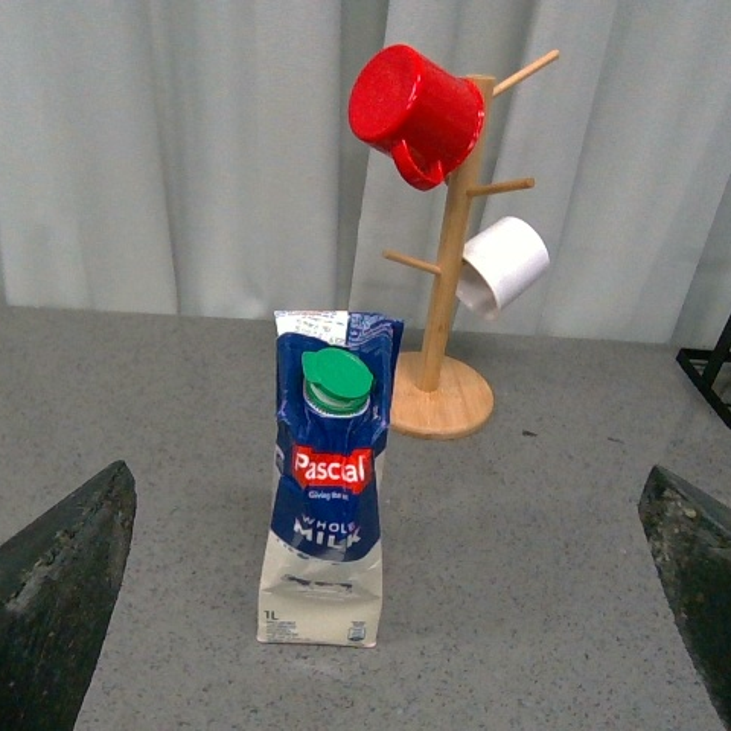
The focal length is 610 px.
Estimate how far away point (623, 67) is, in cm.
56.3
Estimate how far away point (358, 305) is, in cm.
69.3
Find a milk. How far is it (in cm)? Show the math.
Pixel: (325, 504)
Edge pixels: (276, 475), (378, 482)
Apparent size = √((378 - 276)² + (482 - 475)²) = 102 px
Actual size ≈ 4.9 cm
Distance = focal length · actual size / apparent size = 610 · 4.9 / 102 = 29.3 cm
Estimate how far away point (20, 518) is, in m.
0.450
